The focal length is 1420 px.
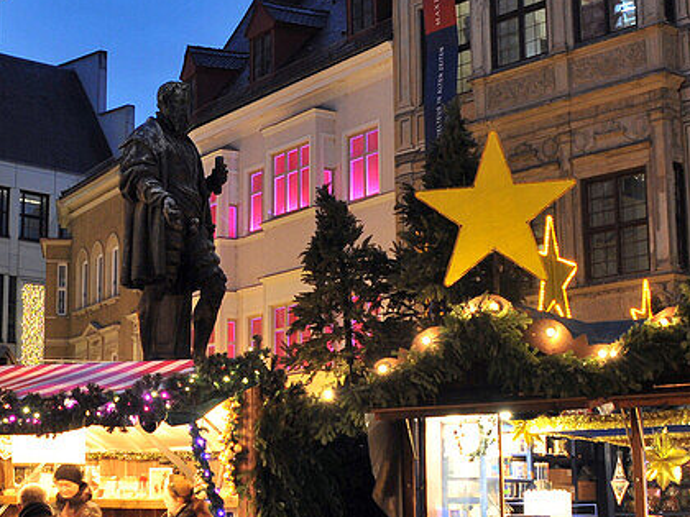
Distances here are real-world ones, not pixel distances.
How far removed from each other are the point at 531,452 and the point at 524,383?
278cm

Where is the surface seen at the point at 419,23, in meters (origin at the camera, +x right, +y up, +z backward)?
(1.29, 4.11, -25.04)

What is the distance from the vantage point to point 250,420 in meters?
10.8

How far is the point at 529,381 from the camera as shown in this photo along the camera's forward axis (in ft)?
33.5

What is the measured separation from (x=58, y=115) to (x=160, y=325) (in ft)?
132

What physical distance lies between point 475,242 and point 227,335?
1996 cm

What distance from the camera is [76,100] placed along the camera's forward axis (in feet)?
173

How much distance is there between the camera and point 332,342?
14.4m

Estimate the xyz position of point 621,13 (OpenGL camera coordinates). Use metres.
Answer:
(4.17, 3.72, -22.06)

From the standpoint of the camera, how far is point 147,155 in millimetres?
12115

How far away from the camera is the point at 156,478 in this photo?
12119 mm

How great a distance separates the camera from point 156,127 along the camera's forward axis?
1244cm

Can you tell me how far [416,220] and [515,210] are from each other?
262cm

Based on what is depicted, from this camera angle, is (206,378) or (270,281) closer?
(206,378)

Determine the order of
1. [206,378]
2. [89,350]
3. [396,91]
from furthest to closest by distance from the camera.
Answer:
[89,350]
[396,91]
[206,378]

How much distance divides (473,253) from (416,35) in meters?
13.9

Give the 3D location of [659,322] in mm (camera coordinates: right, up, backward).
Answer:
(2106, -427, -9917)

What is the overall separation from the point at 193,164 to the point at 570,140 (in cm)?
1110

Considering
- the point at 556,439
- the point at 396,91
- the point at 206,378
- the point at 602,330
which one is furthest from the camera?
the point at 396,91

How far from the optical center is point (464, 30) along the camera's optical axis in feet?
80.4

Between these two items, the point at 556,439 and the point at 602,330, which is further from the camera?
the point at 602,330

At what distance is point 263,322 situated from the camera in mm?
29754
